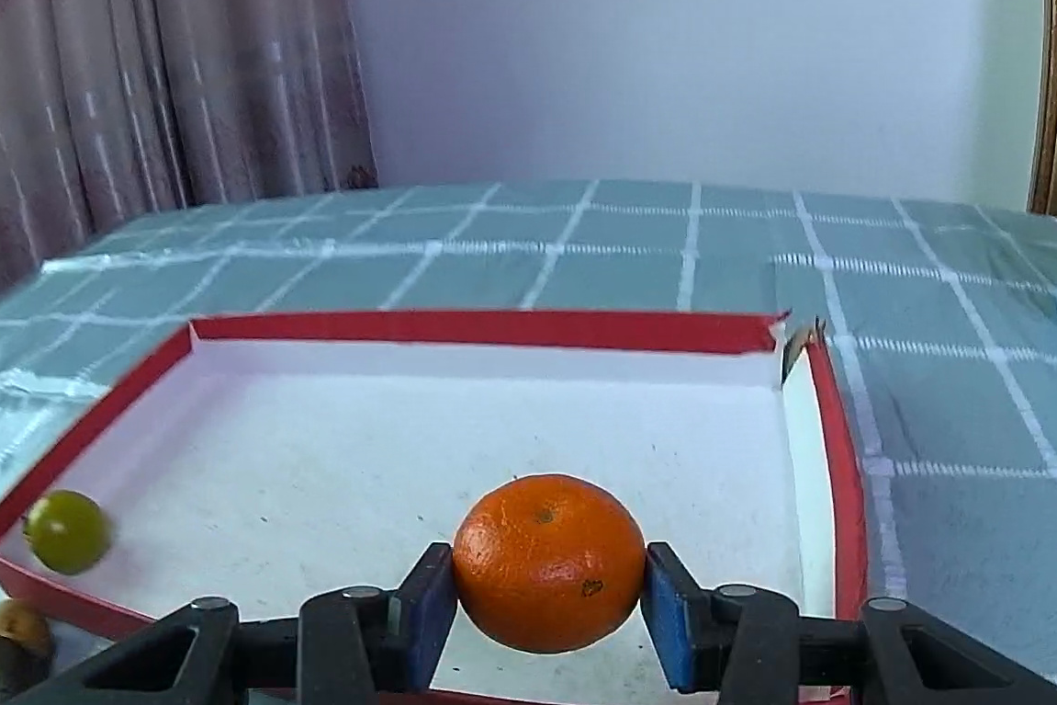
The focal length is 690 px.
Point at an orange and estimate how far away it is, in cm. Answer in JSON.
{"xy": [547, 555], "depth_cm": 12.2}
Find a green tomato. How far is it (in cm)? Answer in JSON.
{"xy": [68, 530], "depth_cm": 21.6}
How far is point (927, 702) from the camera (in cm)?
6.0
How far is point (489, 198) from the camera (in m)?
0.581
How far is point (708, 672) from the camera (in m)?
0.090
